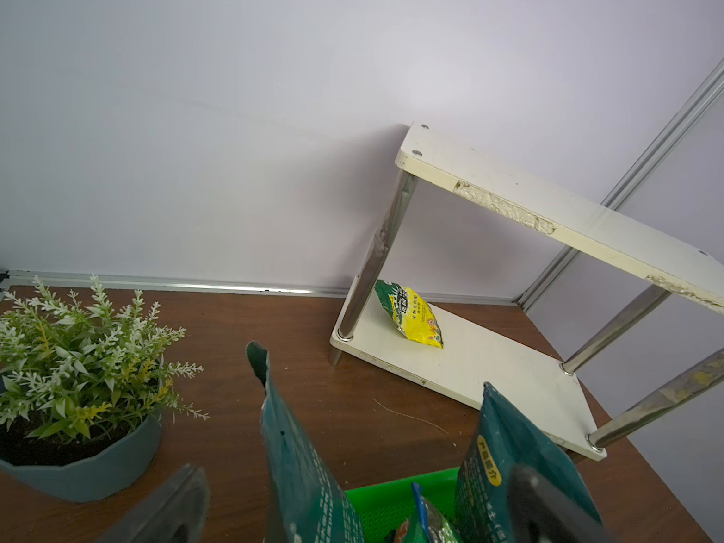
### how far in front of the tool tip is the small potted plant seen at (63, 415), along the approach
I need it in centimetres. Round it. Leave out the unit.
10

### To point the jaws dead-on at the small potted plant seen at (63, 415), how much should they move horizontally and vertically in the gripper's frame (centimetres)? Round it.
left by 21, down by 9

